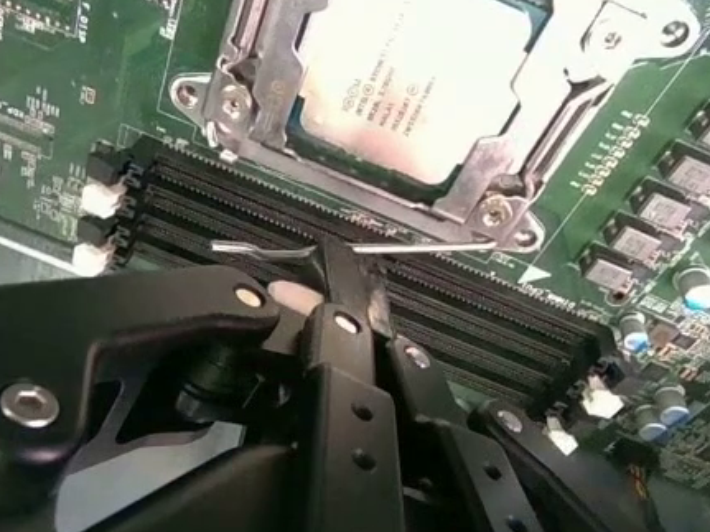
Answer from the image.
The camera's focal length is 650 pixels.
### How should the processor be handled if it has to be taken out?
Gently, by its edges

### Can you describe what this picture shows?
A black robotic gripper holds a thin bent metal rod over the memory slots of a green motherboard, next to a processor in a metal-framed socket.

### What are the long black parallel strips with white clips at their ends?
Memory (RAM) slots

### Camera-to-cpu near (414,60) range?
about 147 millimeters

